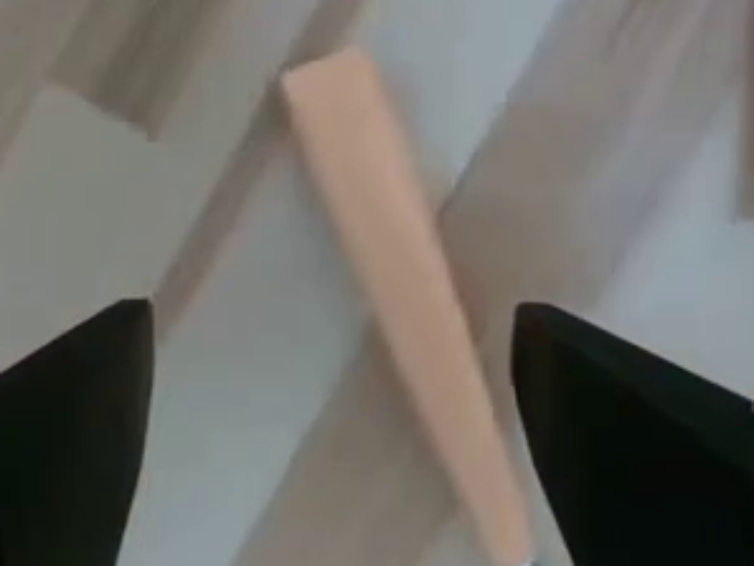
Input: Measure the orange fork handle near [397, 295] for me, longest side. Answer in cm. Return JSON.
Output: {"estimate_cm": 11.4}
